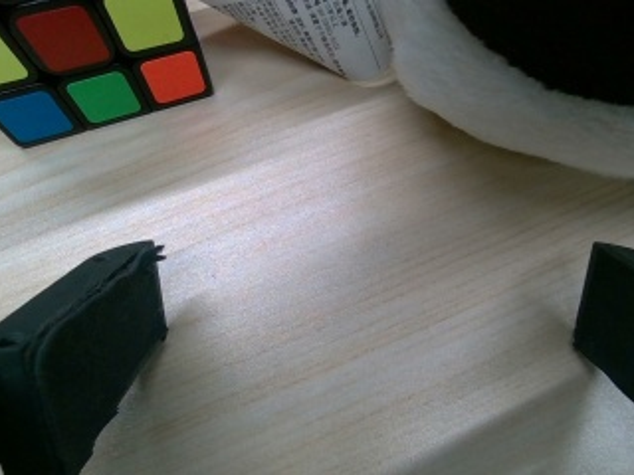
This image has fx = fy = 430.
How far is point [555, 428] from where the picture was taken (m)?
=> Around 0.087 m.
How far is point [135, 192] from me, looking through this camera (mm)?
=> Depth: 115 mm.
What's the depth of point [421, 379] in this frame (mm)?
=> The depth is 93 mm.
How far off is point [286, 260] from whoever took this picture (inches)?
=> 4.1 in or so.
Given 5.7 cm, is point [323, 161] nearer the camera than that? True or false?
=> False
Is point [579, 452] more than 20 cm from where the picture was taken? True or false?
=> False
